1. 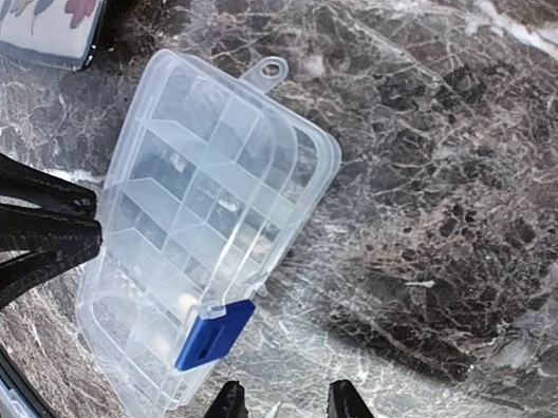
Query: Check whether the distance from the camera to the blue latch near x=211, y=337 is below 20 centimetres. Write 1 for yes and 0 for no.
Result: 1
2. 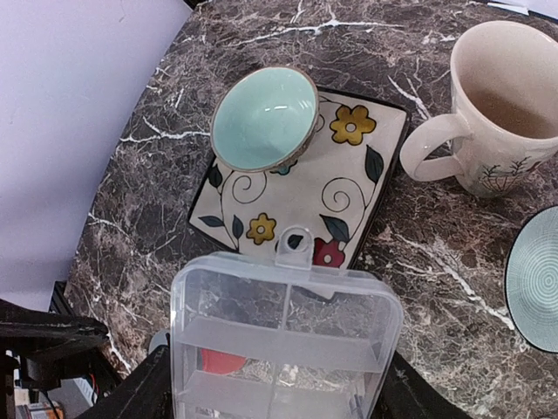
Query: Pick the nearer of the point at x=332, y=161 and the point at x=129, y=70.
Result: the point at x=332, y=161
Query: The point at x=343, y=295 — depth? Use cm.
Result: ~7.6 centimetres
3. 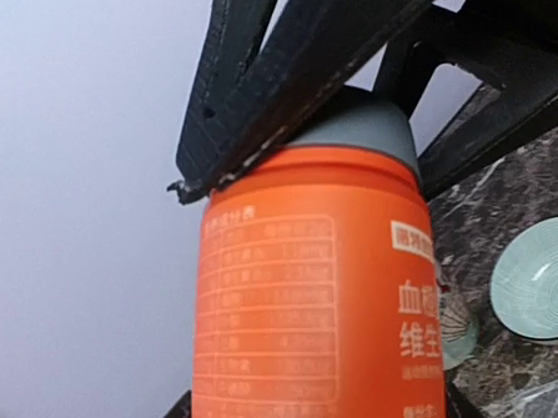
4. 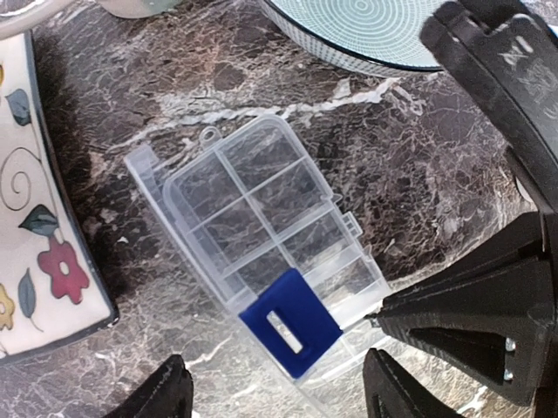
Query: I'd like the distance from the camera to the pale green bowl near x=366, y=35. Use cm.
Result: ~12.7 centimetres
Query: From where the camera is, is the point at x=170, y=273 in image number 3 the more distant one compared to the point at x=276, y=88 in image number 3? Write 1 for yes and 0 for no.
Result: 1
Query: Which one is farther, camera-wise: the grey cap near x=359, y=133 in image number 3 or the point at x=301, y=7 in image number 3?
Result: the grey cap near x=359, y=133 in image number 3
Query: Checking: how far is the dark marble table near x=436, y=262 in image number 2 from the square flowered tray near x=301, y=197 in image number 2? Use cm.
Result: ~15.0 centimetres
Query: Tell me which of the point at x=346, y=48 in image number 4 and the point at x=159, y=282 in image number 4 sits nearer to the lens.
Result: the point at x=346, y=48 in image number 4
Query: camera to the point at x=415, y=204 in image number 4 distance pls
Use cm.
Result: ~14.7 centimetres
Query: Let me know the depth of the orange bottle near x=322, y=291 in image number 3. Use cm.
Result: ~7.0 centimetres
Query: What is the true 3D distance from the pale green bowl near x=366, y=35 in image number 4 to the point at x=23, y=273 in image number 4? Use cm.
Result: ~23.8 centimetres
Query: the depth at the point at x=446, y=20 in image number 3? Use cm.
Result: ~11.5 centimetres
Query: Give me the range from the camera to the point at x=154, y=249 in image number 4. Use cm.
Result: ~14.8 centimetres
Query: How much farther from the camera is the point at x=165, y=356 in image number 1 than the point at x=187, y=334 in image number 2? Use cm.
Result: 6.3 centimetres
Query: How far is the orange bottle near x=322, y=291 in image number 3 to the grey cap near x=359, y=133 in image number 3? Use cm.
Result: ~3.2 centimetres
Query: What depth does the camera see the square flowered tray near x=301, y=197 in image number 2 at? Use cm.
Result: ~31.0 centimetres
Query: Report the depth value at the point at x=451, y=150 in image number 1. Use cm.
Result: ~9.1 centimetres
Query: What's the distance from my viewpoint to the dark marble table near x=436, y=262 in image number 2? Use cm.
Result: ~24.2 centimetres
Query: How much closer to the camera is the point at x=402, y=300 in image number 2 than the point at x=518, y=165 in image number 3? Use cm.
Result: 20.2 centimetres
